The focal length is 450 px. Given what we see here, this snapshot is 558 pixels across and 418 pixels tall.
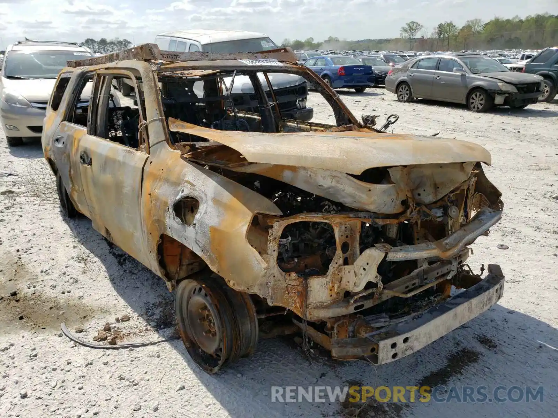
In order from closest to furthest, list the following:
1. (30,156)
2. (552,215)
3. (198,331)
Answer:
(198,331), (552,215), (30,156)

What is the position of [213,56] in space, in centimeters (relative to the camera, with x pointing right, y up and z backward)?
(-55, 130, -382)

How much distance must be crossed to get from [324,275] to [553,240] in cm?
347

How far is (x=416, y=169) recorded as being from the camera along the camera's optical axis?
256 centimetres

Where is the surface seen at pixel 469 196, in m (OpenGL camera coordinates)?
(1.25, 0.08, -2.94)

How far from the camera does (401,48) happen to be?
69125 millimetres

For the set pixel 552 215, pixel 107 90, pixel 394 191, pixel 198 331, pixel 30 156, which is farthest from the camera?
pixel 30 156

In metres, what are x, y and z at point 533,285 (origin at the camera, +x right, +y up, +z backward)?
(2.16, -0.65, -3.81)

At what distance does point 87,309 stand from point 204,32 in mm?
7523

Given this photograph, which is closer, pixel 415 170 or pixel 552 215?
pixel 415 170

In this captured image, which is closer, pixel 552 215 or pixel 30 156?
pixel 552 215

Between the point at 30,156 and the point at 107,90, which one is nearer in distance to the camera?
the point at 107,90

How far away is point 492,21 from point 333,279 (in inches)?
2996

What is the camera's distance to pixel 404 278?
257 cm

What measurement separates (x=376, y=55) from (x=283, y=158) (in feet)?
94.0

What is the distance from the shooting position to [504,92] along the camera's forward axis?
38.4ft

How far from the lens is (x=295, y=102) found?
344 inches

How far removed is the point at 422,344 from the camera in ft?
7.93

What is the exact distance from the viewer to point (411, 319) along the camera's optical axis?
8.07 feet

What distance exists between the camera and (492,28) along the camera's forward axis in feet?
210

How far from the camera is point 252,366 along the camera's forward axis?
294 centimetres

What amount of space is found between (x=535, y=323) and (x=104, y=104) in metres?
3.88

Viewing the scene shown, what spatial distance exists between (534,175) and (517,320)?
4329 mm
